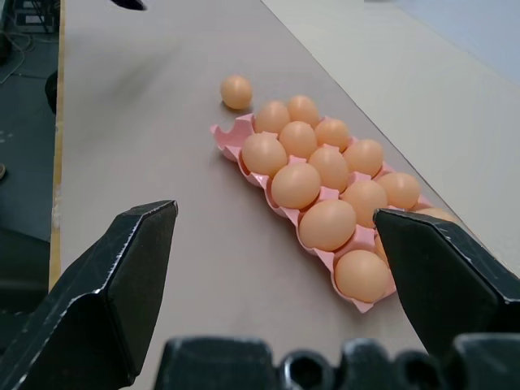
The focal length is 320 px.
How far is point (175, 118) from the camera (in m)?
0.377
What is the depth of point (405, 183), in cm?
29.6
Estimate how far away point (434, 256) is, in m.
0.072
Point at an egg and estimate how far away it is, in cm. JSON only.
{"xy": [327, 225], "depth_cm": 24.9}
